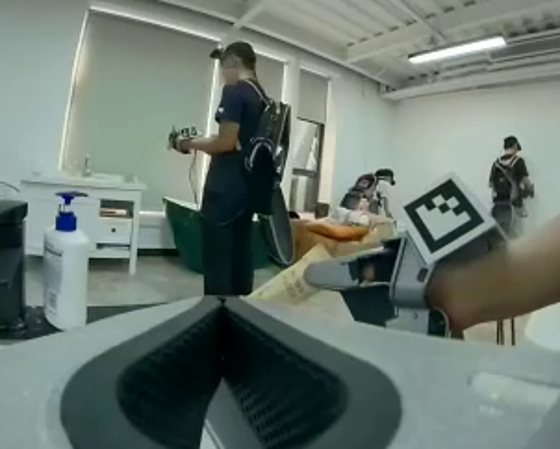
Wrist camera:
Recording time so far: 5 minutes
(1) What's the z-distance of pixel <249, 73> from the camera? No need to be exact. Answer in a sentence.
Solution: I'd say 138 centimetres.
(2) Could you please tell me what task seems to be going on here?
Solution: Handling items with hand-held grippers
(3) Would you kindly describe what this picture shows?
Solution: A bright room with white walls is seen from a gripper's camera, with several people wearing caps and backpacks, a pump bottle on the left, and another gripper with a black-and-white square marker on the right.
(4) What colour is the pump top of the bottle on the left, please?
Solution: Blue
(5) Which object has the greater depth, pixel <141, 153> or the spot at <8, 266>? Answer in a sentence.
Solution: My answer is pixel <141, 153>.
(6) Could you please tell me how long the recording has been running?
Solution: The recording has been running for 5 minutes.
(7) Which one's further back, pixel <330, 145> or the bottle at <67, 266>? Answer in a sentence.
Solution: That's pixel <330, 145>.
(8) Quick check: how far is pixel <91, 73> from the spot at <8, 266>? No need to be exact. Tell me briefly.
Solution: About 284 centimetres, straight-line.
